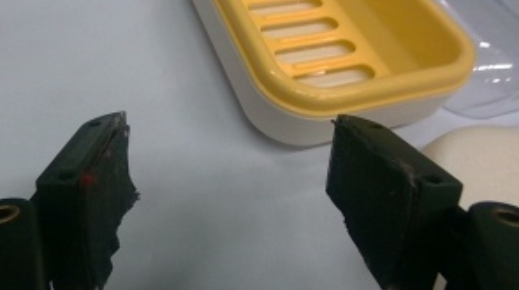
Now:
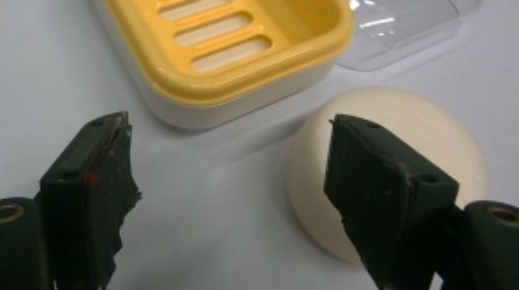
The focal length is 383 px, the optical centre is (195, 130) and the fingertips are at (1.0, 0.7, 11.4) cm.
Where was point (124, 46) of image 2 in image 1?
[230, 51]
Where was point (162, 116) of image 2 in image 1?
[259, 126]
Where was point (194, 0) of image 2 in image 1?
[296, 24]
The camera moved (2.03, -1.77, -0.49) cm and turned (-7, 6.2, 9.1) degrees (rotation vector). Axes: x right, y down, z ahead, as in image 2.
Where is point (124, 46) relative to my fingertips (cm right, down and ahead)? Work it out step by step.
Match in image 1: (230, 51)
Lens distortion: small
Corrected for the turn = (230, 51) rotated by (7, -6.2, -9.1) degrees = (172, 0)
Disparity in x = 172 - 124 = 48 px
Pixels from centre = 172 - 195 = -23 px
Depth = (focal length · move right - pixels from centre · move ahead) / disparity = (383 · 2.03 - (-23) · (-0.49)) / 48 = (777.49 - 11.27) / 48 = 766.22 / 48 = 16.0 cm
Right of the camera = (x - centre x) · depth / focal length = (124 - 195) · 16.0 / 383 = -3.0 cm
Down from the camera = (y - centre y) · depth / focal length = (46 - 130) · 16.0 / 383 = -3.5 cm
From the fingertips = (right, down, depth) - fingertips = (-3.0, -3.5, 16.0) - (1.0, 0.7, 11.4) = (-4.0, -4.2, 4.6) cm
If I closed now, would that point be between the fingertips? no
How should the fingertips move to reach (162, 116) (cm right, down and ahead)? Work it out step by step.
Match in image 1: (259, 126)
Lens distortion: small
Corrected for the turn = (259, 126) rotated by (7, -6.2, -9.1) degrees = (212, 73)
Disparity in x = 212 - 162 = 50 px
Pixels from centre = 212 - 195 = 17 px
Depth = (focal length · move right - pixels from centre · move ahead) / disparity = (383 · 2.03 - 17 · (-0.49)) / 50 = (777.49 - (-8.33)) / 50 = 785.82 / 50 = 15.7 cm
Right of the camera = (x - centre x) · depth / focal length = (162 - 195) · 15.7 / 383 = -1.4 cm
Down from the camera = (y - centre y) · depth / focal length = (116 - 130) · 15.7 / 383 = -0.6 cm
From the fingertips = (right, down, depth) - fingertips = (-1.4, -0.6, 15.7) - (1.0, 0.7, 11.4) = (-2.4, -1.3, 4.3) cm
If I closed now, would that point be between the fingertips? no
